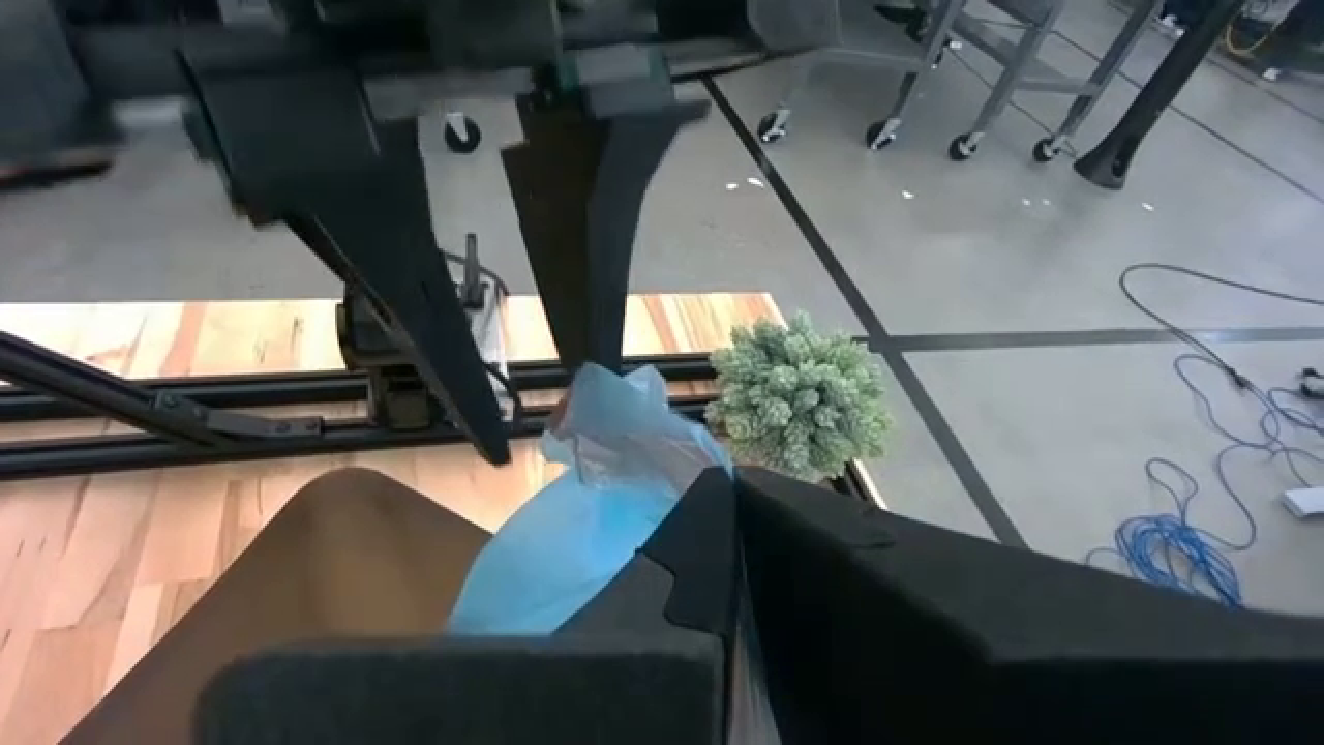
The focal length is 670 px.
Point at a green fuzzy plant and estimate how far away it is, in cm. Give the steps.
Pixel: (797, 394)
Opposite edges: (716, 385), (886, 409)
Apparent span = √((886 − 716)² + (409 − 385)²) = 172 px
Physical span ≈ 14.0 cm
Depth = focal length × physical span ÷ apparent span = 670 × 14.0 ÷ 172 = 54.5 cm
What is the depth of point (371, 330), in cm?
44.4
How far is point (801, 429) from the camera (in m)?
0.519
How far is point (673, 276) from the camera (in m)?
2.071
